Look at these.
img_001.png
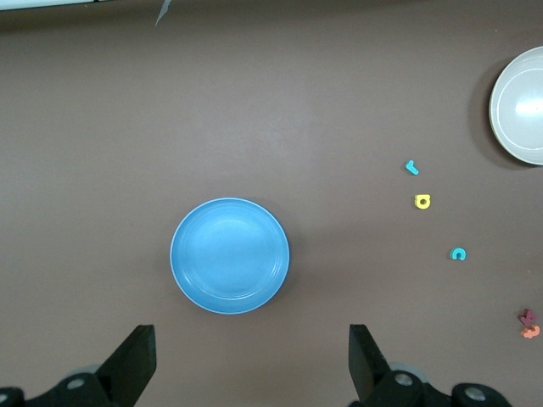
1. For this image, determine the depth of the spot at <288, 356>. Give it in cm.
59 cm
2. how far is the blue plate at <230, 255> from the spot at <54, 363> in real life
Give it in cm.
37 cm
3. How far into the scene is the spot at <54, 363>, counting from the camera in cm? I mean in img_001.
58 cm
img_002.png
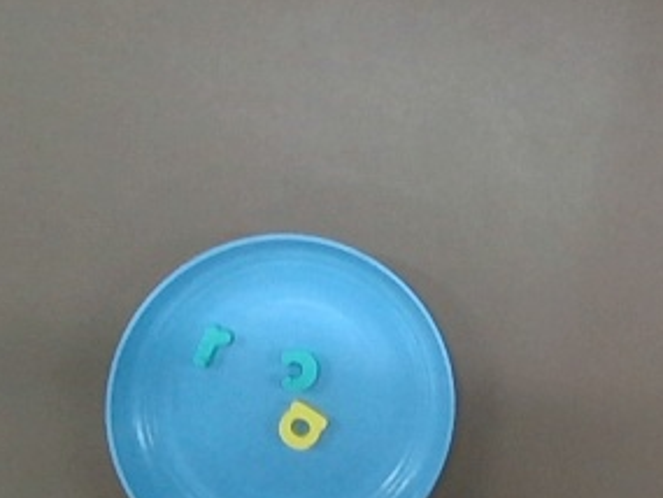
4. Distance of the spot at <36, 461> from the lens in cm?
57 cm
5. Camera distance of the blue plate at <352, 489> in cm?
56 cm
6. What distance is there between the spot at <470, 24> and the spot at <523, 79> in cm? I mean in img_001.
13 cm
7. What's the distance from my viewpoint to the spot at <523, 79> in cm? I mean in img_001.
56 cm
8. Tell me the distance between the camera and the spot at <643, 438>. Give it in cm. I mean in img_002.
55 cm
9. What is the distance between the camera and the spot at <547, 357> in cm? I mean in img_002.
55 cm
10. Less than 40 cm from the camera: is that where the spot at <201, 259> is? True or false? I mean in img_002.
False
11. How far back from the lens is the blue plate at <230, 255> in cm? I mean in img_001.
57 cm
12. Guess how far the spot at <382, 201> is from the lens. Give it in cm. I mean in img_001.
58 cm
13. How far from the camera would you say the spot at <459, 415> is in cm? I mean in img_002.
55 cm
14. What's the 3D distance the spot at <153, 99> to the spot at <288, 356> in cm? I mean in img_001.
51 cm
